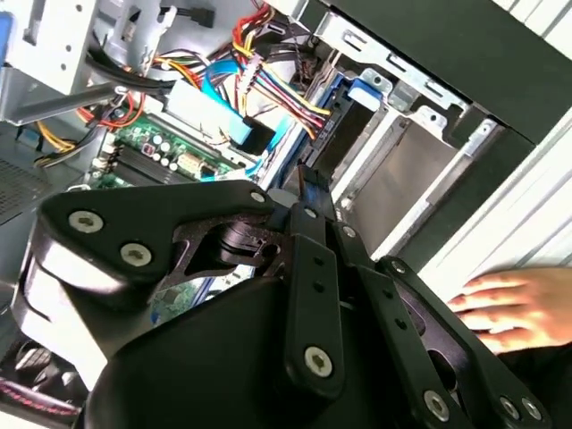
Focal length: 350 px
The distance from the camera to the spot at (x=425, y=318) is 11 cm.
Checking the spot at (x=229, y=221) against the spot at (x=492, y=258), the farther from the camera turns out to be the spot at (x=492, y=258).
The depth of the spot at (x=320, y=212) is 14 cm.
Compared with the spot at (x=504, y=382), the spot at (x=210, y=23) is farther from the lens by 23 cm.
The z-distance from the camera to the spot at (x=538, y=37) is 15 cm.
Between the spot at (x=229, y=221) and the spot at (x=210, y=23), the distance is 27 cm.
